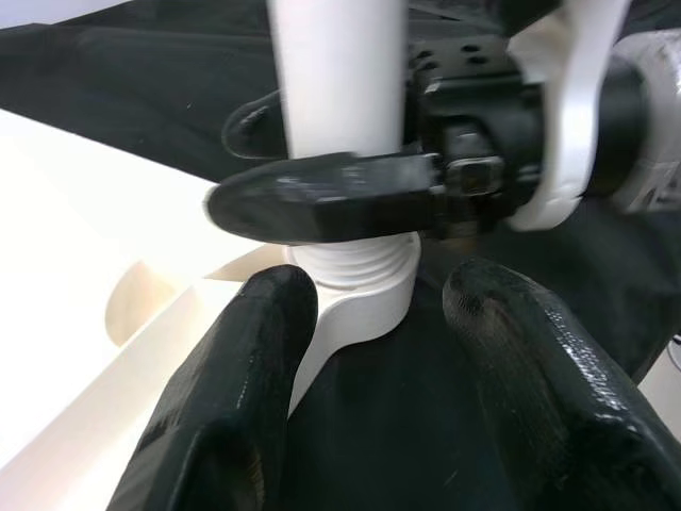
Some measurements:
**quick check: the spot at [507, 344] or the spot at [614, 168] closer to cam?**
spot at [507, 344]

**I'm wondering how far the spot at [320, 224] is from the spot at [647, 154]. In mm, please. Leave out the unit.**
96

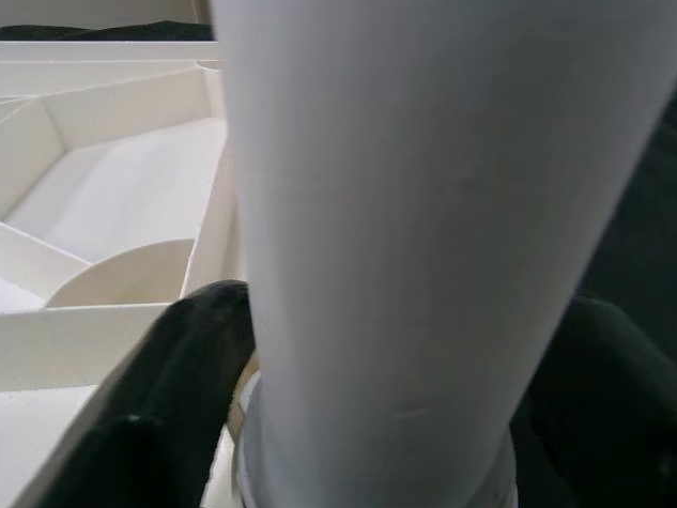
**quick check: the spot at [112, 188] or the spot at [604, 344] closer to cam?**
spot at [604, 344]

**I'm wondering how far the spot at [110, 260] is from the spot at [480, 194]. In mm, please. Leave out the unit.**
172

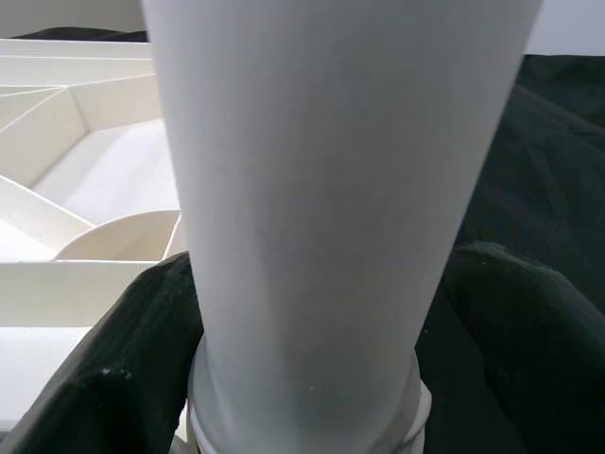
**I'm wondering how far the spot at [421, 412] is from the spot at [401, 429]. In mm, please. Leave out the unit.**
8

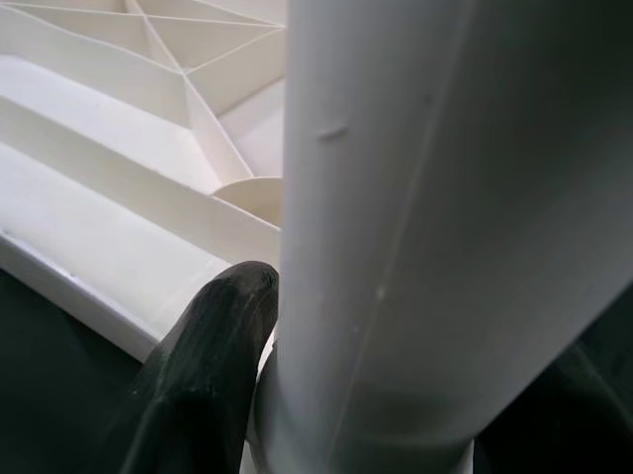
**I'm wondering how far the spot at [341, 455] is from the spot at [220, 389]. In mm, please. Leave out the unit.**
21

